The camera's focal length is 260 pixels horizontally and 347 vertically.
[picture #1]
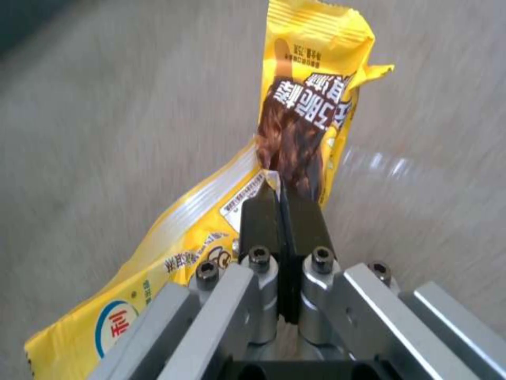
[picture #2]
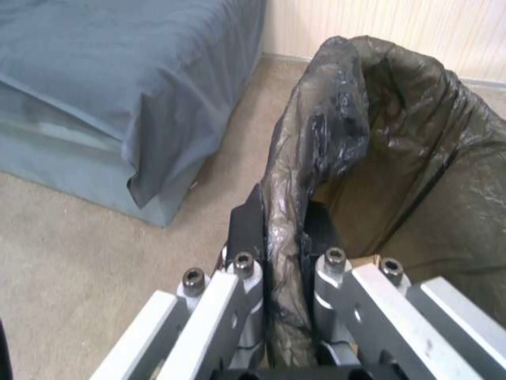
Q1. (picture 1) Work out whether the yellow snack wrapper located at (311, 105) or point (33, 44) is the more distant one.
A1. Point (33, 44).

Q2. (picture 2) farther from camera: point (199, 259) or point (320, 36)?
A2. Point (320, 36).

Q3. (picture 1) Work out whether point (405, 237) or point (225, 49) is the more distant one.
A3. Point (225, 49).

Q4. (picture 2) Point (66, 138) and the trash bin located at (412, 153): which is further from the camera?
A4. Point (66, 138).

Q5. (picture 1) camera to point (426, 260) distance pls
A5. Approximately 0.168 metres.

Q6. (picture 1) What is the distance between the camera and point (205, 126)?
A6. Approximately 0.269 metres.

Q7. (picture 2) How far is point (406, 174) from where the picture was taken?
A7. Approximately 0.204 metres.

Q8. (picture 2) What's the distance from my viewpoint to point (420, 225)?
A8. Approximately 0.212 metres.

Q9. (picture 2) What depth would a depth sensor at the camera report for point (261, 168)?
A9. Approximately 0.725 metres.

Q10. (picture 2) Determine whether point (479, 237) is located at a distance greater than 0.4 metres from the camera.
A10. No.

